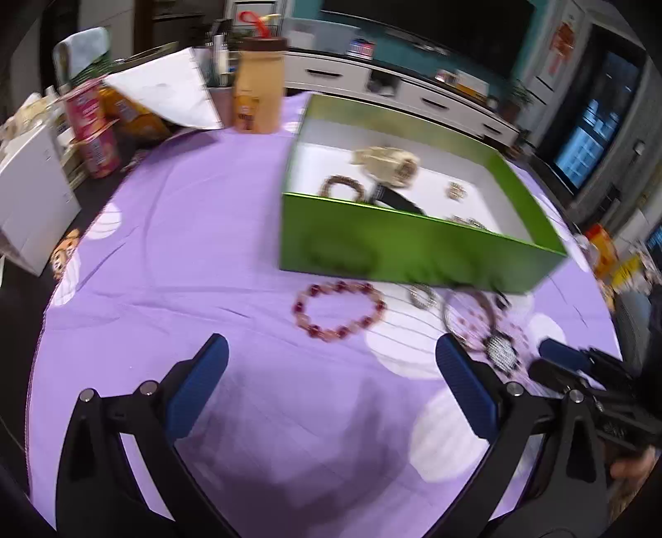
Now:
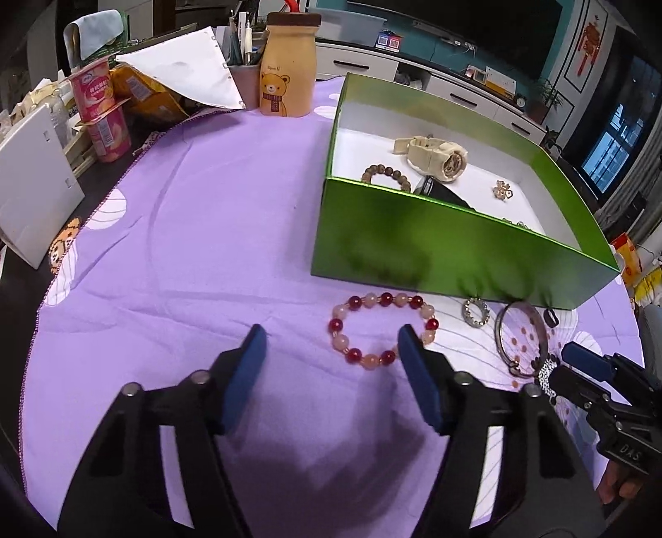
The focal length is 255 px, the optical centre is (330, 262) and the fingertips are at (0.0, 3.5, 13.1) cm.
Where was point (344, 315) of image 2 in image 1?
[306, 300]
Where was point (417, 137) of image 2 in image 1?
[374, 148]
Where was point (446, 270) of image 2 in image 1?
[395, 262]
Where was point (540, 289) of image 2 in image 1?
[489, 276]
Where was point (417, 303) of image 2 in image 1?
[368, 290]
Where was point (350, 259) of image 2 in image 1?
[310, 256]
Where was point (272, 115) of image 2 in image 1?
[245, 133]
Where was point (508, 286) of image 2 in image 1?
[455, 274]
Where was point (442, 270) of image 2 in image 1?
[391, 263]
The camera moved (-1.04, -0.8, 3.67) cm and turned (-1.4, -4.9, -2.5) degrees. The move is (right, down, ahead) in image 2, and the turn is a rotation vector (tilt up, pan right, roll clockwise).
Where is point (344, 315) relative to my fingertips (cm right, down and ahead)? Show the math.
Match in image 1: (306, 300)
Lens distortion: small
Corrected for the turn = (306, 300) rotated by (1.4, 4.9, 2.5) degrees = (326, 293)
Disparity in y = 293 - 315 = -22 px
Pixels from centre = 293 - 262 = 31 px
Depth = (focal length × move down - pixels from centre × move ahead) / disparity = (255 × (-0.8) - 31 × 3.67) / (-22) = (-204 - 113.77) / (-22) = -317.77 / (-22) = 14.4 cm
Right of the camera = (x - centre x) × depth / focal length = (344 - 330) × 14.4 / 255 = 0.8 cm
Down from the camera = (y - centre y) × depth / focal length = (315 - 262) × 14.4 / 255 = 3.0 cm
Offset = (right, down, depth) - fingertips = (0.8, 3.0, 14.4) - (0.0, 3.5, 13.1) = (0.8, -0.5, 1.3) cm
If I closed now, would that point be between the fingertips? maybe
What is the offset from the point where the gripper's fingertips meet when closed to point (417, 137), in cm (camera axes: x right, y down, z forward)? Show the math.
Match in image 1: (374, 148)
Lens distortion: too large to triangulate
Depth by eye ≈ 24.4 cm
Right of the camera ≈ 9.5 cm
Down from the camera ≈ -13.7 cm
Offset = (right, down, depth) - fingertips = (9.5, -13.7, 24.4) - (0.0, 3.5, 13.1) = (9.5, -17.2, 11.3) cm
If I closed now, would that point be between the fingertips? no
